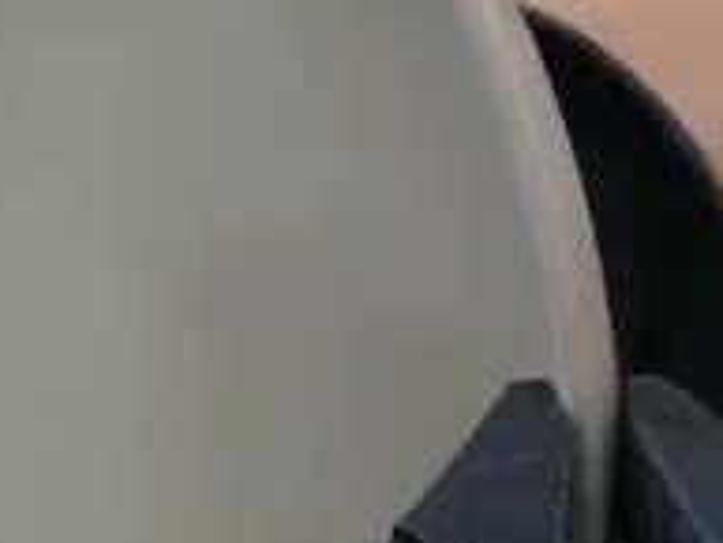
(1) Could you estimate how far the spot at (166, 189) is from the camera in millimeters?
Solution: 151mm.
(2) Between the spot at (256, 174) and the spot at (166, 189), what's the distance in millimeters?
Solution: 17mm.
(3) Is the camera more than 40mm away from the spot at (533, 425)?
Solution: Yes.
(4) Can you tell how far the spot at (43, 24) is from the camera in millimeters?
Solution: 159mm.
